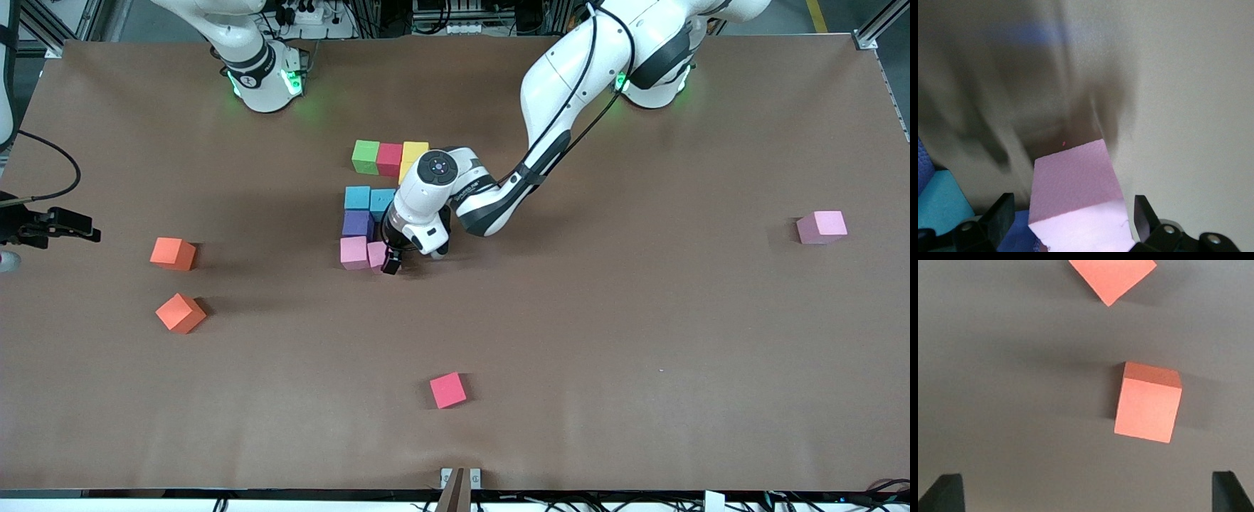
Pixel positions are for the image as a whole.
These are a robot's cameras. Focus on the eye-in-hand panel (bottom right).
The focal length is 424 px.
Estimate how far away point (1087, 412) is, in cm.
49.6
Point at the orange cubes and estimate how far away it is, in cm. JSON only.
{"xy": [1147, 401], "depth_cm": 42.7}
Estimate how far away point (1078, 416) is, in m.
0.498
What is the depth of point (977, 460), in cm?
51.9
